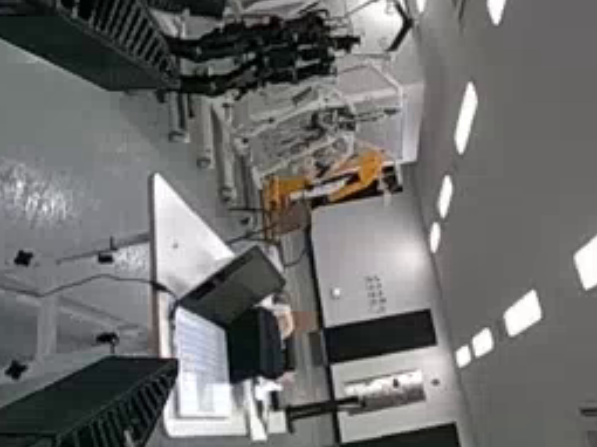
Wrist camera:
Question: which one closer to camera, the spot at pixel 186,342 or the spot at pixel 380,417?
Answer: the spot at pixel 186,342

Question: which one closer to camera, the spot at pixel 574,438 or the spot at pixel 509,242?
Answer: the spot at pixel 574,438

Question: which one closer to camera, the spot at pixel 1,207 or the spot at pixel 272,289?
Answer: the spot at pixel 272,289

Question: Depth of the spot at pixel 181,253 from the viewer?
Answer: 133 cm

Question: how far is it the spot at pixel 272,289 to the spot at pixel 380,417
Answer: 759 cm

Question: Please estimate how far the spot at pixel 574,438 lies from the spot at pixel 186,342.
Answer: 430 cm

